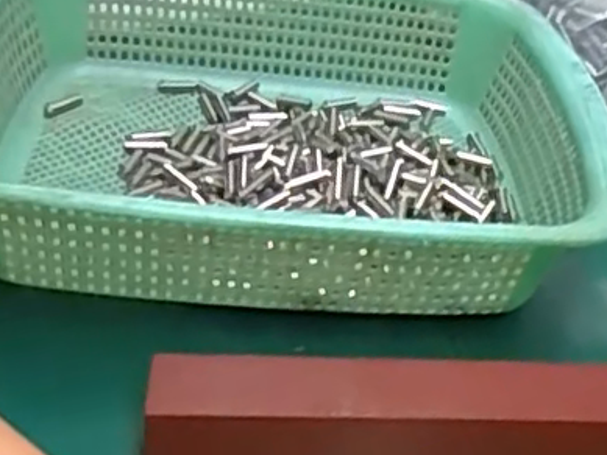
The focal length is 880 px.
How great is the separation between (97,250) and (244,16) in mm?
199

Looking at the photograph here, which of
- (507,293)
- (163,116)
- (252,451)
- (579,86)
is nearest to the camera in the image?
(252,451)

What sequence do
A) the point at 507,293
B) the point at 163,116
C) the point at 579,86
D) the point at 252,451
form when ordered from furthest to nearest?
1. the point at 163,116
2. the point at 579,86
3. the point at 507,293
4. the point at 252,451

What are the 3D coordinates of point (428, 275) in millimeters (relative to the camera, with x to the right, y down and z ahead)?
(51, 19, 362)

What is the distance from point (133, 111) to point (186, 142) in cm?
3.8

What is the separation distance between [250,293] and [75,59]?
204 mm

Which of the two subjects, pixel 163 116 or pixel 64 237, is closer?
pixel 64 237

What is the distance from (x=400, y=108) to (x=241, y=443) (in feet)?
0.822

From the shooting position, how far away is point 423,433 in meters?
0.312

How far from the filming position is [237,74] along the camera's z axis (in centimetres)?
50.9

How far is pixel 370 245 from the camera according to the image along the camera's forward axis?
0.344 meters

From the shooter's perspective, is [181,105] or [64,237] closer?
[64,237]

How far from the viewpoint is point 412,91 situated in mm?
519

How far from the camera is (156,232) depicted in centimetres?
33.8

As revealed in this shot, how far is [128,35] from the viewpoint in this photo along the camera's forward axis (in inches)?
19.55

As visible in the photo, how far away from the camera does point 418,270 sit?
359 mm

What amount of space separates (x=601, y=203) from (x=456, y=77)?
0.179m

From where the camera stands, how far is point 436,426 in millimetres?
310

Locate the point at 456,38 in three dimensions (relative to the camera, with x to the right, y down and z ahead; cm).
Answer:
(8.8, -11.0, 50.0)

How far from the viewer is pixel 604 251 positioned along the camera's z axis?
48.6 cm

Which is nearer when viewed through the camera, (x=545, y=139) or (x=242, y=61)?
(x=545, y=139)

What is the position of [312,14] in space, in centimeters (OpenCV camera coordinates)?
(0.5, -12.1, 49.5)
